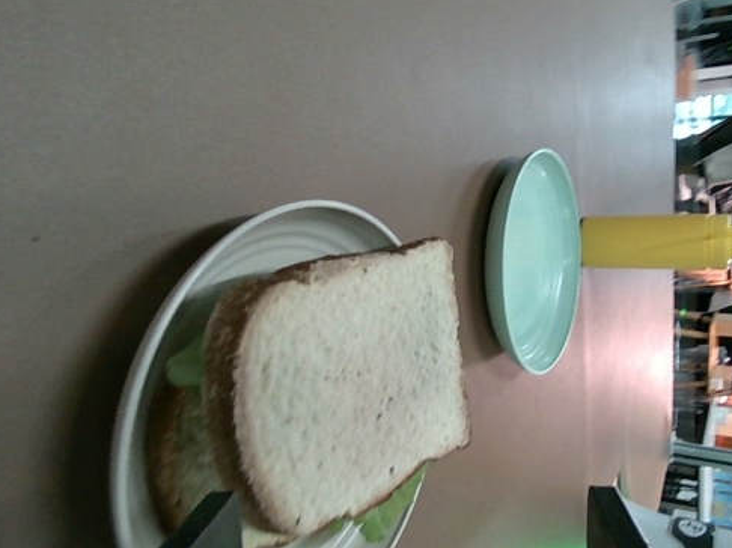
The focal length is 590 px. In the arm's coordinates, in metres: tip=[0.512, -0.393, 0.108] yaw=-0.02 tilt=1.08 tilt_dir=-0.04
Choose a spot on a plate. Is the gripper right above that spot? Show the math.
Plate: pixel (532, 258)
Spot straight below the gripper: (264, 460)
Offset right in the image ~ 0.392 m
Offset up in the image ~ 0.040 m
Image right, in the arm's axes = (cos(yaw), sin(yaw)) = (cos(-0.02), sin(-0.02)) = (1.000, -0.020)
Image up, in the arm's axes = (-sin(yaw), cos(yaw)) = (0.020, 1.000)
Move = offset right * image right + offset up * image up = 0.392 * (1.000, -0.020) + 0.040 * (0.020, 1.000) = (0.393, 0.032) m
Goal = tip + move = (0.512, -0.393) + (0.393, 0.032) = (0.905, -0.361) m
Length of the move = sqrt(0.393**2 + 0.032**2) = 0.394 m
Lined up (within 0.02 m)? 0.394 >= 0.02, so no
